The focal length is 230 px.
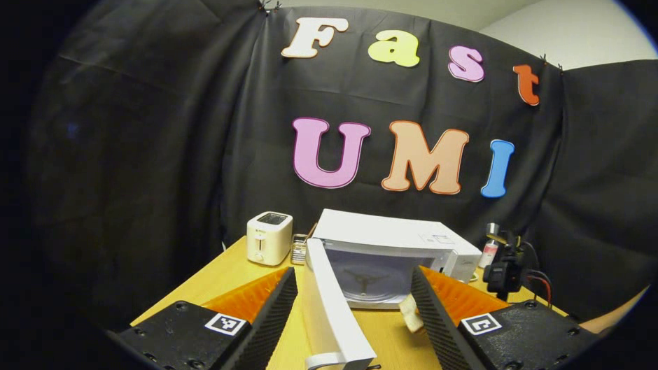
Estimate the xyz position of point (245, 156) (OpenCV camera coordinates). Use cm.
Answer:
(-35.5, -13.1, 88.9)

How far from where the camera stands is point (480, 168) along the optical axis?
77.9 centimetres

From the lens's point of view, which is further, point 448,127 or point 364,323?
point 448,127

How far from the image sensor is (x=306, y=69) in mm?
831

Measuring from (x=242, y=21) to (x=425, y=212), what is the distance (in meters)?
1.231

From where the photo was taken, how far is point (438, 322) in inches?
3.14

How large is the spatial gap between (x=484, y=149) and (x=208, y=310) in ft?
3.346

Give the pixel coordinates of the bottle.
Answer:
[489, 243]

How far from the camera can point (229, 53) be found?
2.288 ft

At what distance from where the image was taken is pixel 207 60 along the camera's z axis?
23.76 inches

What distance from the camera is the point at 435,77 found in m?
0.766

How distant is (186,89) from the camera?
0.570 meters

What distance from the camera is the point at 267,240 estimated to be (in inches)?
26.33

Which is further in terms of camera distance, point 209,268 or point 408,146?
point 408,146

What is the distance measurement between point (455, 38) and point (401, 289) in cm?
120.5

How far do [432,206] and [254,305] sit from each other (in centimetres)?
86.4

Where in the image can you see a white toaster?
(269, 237)

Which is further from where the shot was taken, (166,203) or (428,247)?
(166,203)

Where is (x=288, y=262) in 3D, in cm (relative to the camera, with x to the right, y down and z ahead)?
(-14.8, 30.7, 73.0)

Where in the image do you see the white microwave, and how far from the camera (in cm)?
(398,243), 45.8 cm
